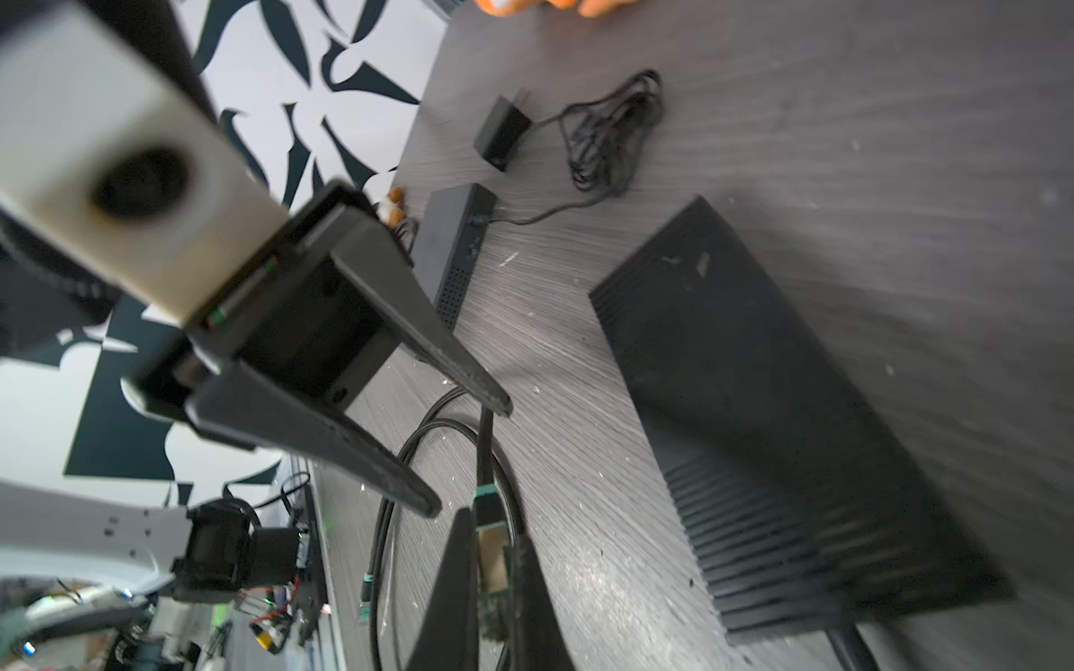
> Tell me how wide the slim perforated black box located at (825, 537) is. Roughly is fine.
Around 66mm
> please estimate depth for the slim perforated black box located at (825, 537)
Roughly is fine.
Around 104mm
